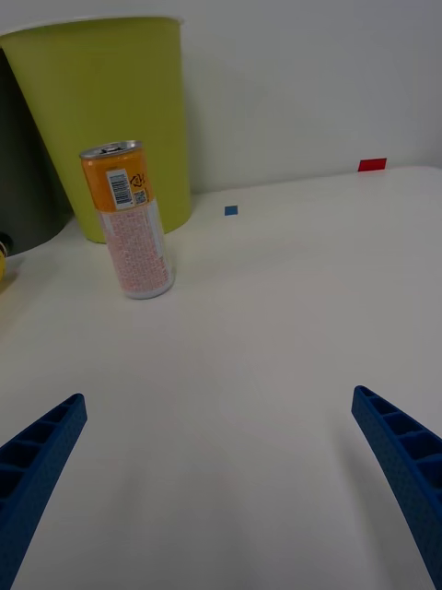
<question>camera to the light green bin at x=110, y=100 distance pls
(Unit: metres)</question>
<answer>0.37 m</answer>
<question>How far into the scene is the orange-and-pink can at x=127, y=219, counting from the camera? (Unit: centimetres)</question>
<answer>30 cm</answer>
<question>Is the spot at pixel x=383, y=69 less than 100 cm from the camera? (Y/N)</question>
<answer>Y</answer>
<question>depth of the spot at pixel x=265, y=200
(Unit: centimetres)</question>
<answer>54 cm</answer>
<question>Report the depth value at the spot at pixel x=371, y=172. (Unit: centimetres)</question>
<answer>59 cm</answer>
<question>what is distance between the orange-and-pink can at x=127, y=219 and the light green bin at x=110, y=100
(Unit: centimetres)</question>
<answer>16 cm</answer>
